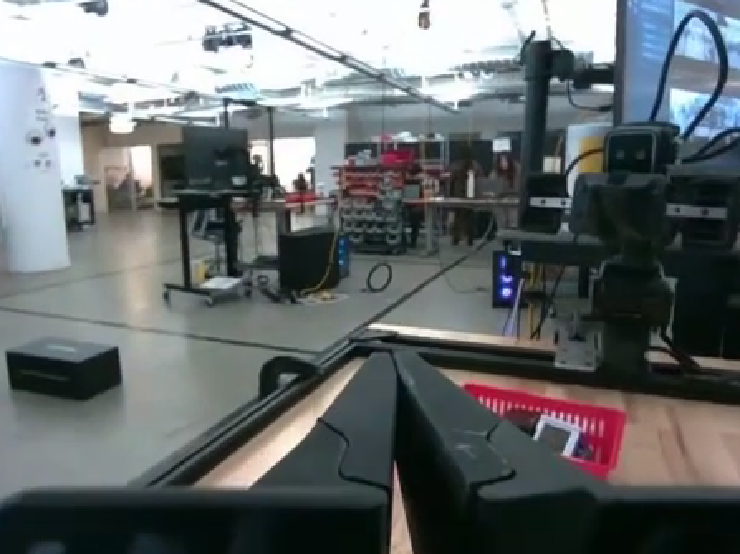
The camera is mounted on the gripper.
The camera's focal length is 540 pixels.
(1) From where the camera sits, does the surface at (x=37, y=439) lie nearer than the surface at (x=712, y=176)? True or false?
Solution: False
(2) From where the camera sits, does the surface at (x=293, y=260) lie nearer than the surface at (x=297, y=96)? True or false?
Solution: True
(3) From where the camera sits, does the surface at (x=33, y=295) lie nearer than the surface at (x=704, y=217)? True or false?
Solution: False
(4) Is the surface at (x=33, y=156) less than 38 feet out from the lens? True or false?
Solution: True
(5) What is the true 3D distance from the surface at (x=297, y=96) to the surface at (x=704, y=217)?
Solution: ~18 feet
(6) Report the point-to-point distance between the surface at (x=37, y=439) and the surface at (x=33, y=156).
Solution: ~12 feet
